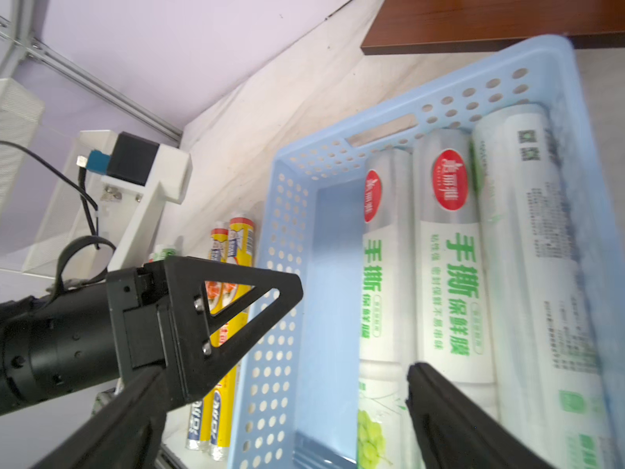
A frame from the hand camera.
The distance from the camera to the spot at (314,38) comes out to 49 centimetres.
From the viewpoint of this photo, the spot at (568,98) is 17 centimetres away.
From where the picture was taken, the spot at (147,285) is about 15 centimetres away.
